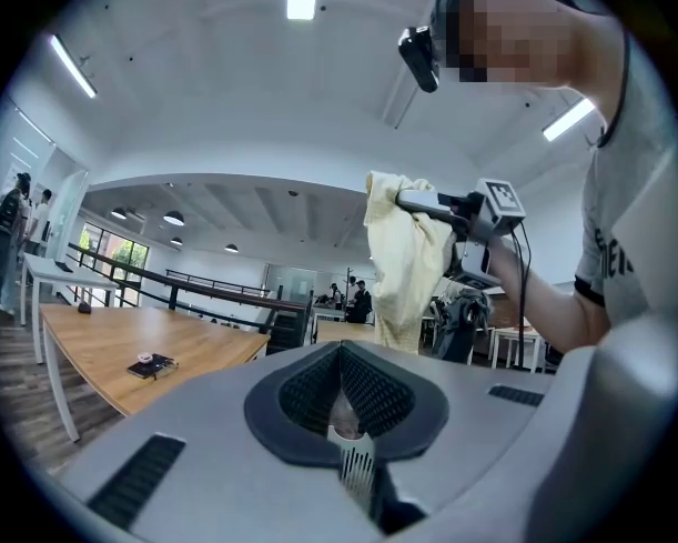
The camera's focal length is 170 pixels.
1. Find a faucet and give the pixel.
not in this picture
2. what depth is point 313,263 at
approx. 5.06 m
